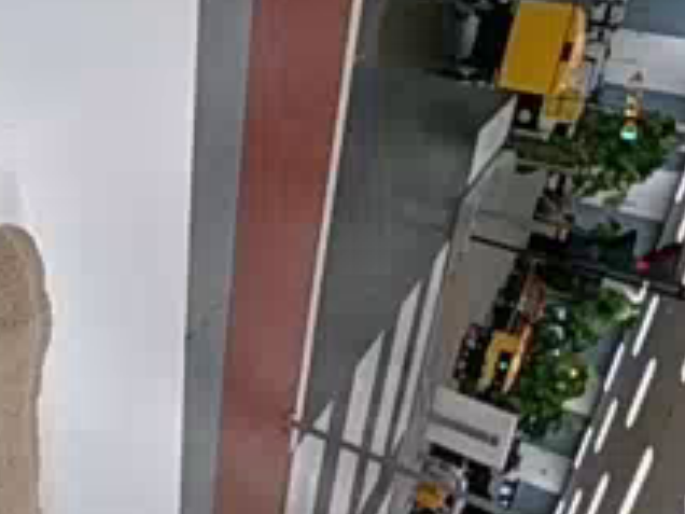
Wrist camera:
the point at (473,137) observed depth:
6.54 metres
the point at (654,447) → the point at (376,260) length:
6.26 metres
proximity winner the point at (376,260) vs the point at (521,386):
the point at (376,260)
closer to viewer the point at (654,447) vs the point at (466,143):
the point at (466,143)
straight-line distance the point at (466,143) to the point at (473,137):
0.28 metres
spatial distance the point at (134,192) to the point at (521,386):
10.41 metres
